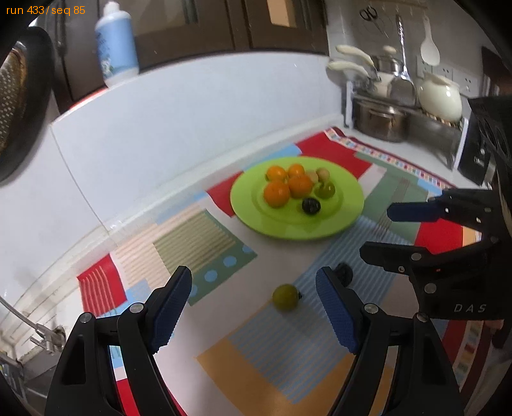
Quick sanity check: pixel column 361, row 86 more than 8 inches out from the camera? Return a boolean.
true
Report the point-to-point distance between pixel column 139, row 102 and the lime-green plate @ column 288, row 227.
roughly 10.9 inches
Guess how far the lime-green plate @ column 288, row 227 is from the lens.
Looks like 10.2 inches.
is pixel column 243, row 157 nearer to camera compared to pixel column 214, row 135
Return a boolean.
false
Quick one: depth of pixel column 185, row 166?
I'd estimate 12.4 inches.
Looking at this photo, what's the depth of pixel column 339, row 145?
17.7 inches, roughly.
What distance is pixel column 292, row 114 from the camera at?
Pixel column 292, row 114 sits about 16.4 inches away.
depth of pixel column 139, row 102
8.3 inches or so.
